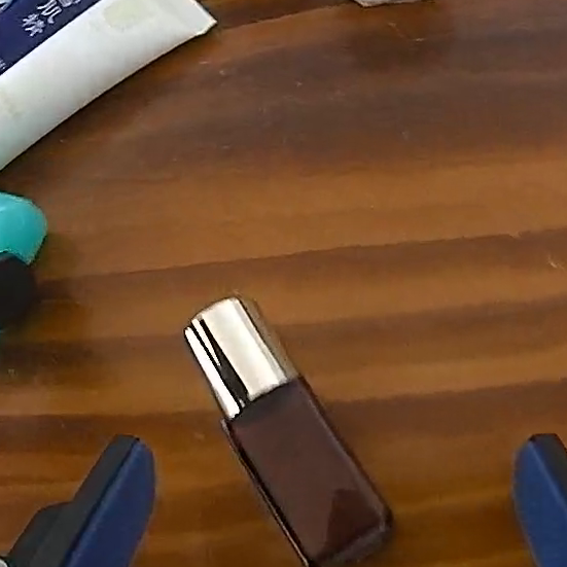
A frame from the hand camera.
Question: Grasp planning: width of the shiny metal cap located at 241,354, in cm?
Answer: 1.6 centimeters.

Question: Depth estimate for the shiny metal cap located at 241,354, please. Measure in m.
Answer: 0.129 meters.

